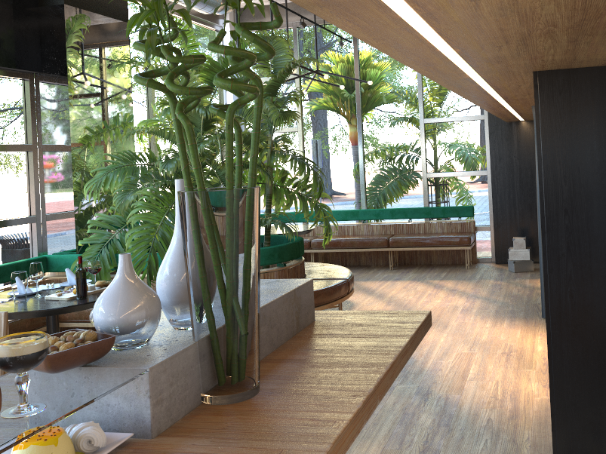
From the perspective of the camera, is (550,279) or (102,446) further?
(550,279)

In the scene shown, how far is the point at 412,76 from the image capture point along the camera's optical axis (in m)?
9.76

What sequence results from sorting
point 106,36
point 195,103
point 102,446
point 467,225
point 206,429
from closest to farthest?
point 102,446 → point 206,429 → point 195,103 → point 106,36 → point 467,225

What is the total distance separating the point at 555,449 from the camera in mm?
3446

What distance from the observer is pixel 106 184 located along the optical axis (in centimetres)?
677

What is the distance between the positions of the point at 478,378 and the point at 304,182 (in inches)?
109

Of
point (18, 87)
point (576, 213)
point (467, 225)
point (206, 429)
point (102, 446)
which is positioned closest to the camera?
point (102, 446)

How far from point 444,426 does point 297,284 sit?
2137mm

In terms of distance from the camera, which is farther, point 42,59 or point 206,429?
point 42,59

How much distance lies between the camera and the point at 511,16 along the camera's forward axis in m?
1.89

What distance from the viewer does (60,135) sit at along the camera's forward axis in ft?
22.5

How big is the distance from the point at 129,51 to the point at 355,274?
13.6 ft

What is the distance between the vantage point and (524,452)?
11.9ft

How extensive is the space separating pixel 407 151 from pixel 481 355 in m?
5.07

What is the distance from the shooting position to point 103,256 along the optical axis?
6.57 m

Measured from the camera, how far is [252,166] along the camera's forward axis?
5.63 feet

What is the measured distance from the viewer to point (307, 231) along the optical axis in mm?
8617

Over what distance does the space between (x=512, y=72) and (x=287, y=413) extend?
2343 mm

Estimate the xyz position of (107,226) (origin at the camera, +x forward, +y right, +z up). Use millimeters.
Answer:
(6681, -1825, 20)

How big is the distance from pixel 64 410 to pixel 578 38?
2.00 metres

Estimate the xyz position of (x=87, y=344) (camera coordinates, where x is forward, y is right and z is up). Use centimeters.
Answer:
(156, -46, -25)

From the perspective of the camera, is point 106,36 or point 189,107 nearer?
point 189,107

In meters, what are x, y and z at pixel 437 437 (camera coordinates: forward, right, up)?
(3.93, 0.78, -1.20)
